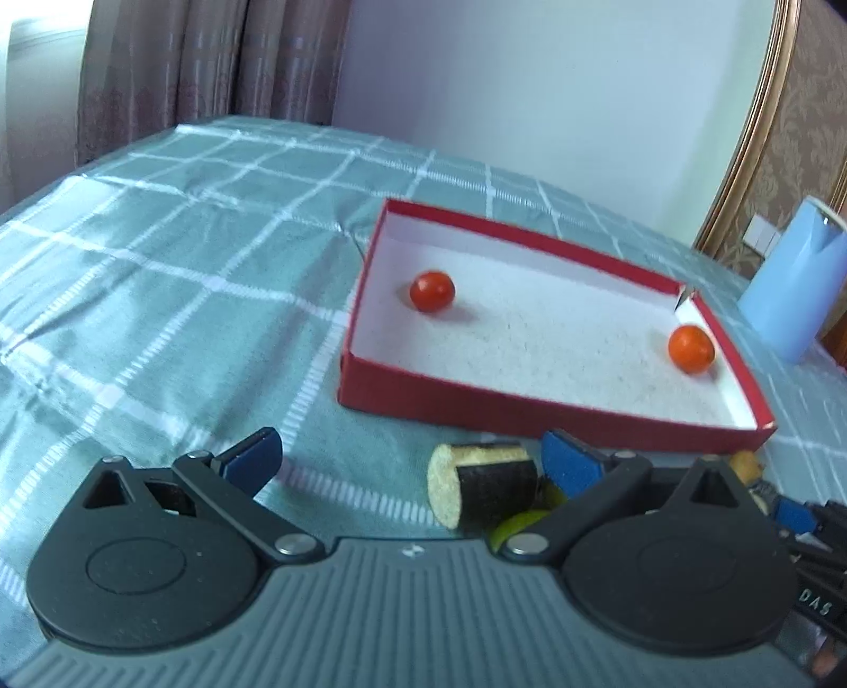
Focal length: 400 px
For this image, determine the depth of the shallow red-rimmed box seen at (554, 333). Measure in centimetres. 27.2 cm
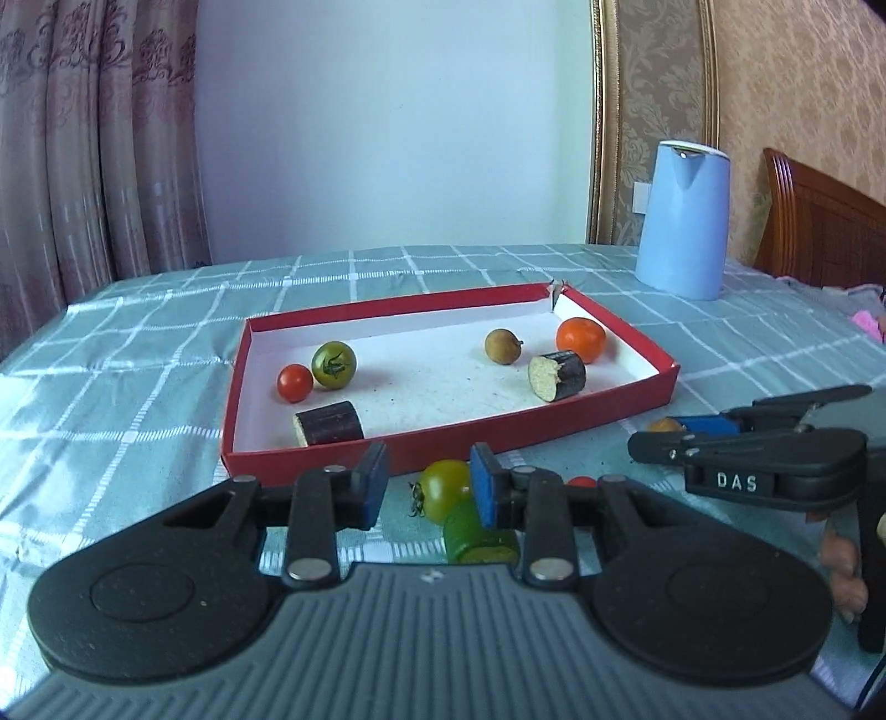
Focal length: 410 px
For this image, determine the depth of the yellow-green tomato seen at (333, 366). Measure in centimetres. 29.1 cm
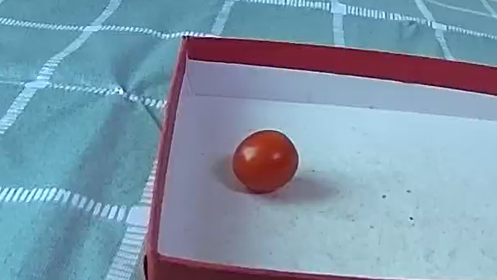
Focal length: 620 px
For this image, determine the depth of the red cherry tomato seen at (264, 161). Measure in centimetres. 26.5 cm
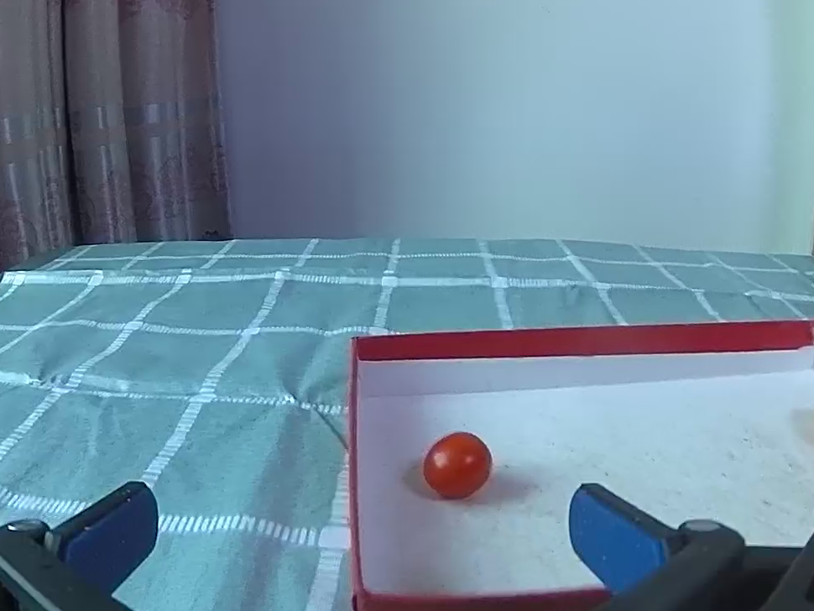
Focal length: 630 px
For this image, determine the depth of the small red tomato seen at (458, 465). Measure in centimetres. 24.9 cm
